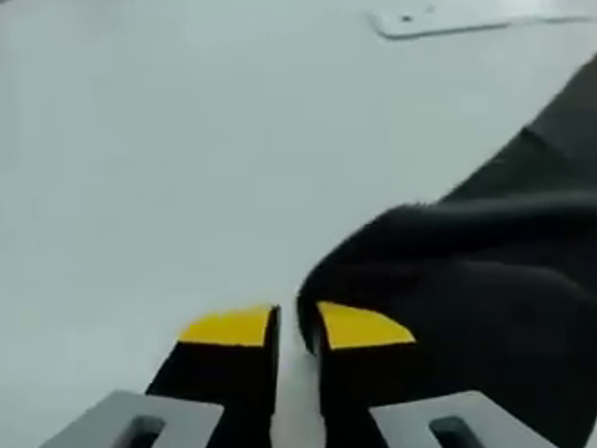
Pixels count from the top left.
Tell me the depth offset from the surface at (268,226) to the surface at (217,49). (in m) No need to be exact. 0.11 m
Is the surface at (355,327) located more distant from the camera compared to the surface at (342,197)? no
quick q: the surface at (355,170) farther from cam than the surface at (413,262)? yes
the depth at the surface at (431,215) (m)? No need to be exact. 0.16 m
distance the surface at (413,262) and the surface at (217,49)
(in m) No need to be exact. 0.25 m
If you stretched a string from the surface at (431,215) straight to the surface at (268,226), how long would it be (m)? No need to be exact. 0.08 m
Estimate how far the surface at (355,170) lies from the surface at (342,197) in the physical scene. (in m) No need to be exact. 0.02 m
